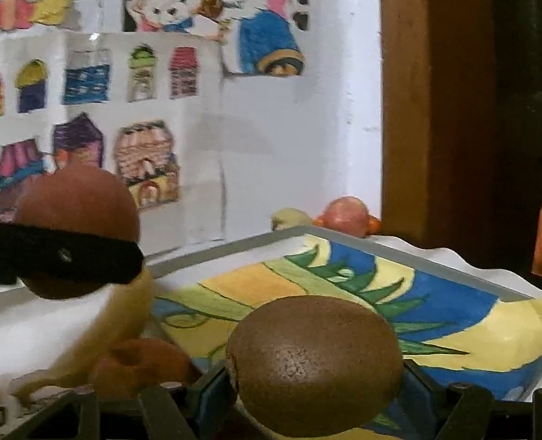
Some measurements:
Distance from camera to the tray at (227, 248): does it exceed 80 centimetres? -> no
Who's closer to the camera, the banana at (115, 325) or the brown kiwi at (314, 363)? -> I'd say the brown kiwi.
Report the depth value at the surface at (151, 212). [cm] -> 44.6 centimetres, roughly.
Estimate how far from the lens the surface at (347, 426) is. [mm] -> The camera is 107 millimetres from the surface at (347, 426).
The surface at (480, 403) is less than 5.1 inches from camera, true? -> yes
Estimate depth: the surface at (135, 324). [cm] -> I'd say 26.7 centimetres.
